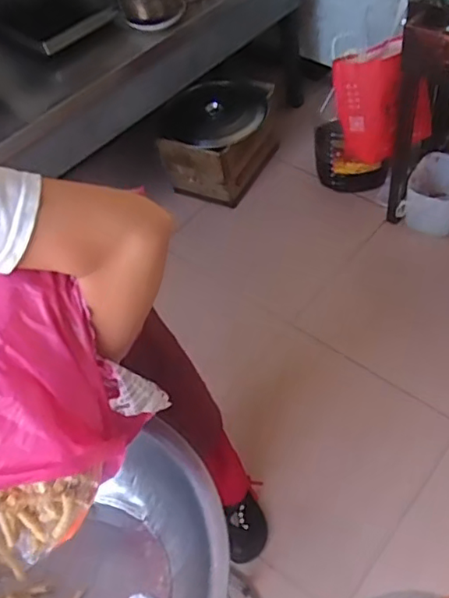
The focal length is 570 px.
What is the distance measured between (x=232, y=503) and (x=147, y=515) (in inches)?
24.73

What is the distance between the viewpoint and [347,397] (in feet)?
5.519

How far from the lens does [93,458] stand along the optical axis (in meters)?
0.569

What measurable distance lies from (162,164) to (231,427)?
86.5cm

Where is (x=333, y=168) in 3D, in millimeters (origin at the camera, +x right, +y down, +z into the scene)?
(376, -431, 1892)

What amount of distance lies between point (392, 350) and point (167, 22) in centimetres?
123.5

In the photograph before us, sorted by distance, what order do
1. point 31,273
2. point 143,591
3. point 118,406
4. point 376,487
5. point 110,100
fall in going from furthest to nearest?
point 110,100 > point 376,487 > point 143,591 > point 118,406 > point 31,273

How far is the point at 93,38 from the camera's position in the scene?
1.824 m

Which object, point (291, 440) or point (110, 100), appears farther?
point (110, 100)

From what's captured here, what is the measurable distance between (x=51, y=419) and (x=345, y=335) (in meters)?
1.280

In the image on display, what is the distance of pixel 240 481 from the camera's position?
1.386 m

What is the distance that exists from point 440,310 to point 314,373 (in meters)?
0.434

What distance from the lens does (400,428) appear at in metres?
1.661

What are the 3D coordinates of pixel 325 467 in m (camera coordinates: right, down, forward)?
(0.308, 0.505, 1.649)

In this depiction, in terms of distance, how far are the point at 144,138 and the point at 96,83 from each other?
8.06 inches

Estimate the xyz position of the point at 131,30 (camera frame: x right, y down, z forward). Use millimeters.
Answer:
(-267, -820, 1856)

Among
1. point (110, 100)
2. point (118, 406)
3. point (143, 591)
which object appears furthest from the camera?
point (110, 100)

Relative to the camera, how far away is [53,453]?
538mm

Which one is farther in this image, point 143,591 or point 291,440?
point 291,440

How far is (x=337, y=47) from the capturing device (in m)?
1.896

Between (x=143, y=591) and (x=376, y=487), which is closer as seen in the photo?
(x=143, y=591)

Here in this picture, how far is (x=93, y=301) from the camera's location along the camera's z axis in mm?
569

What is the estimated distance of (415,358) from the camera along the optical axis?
168.1 centimetres
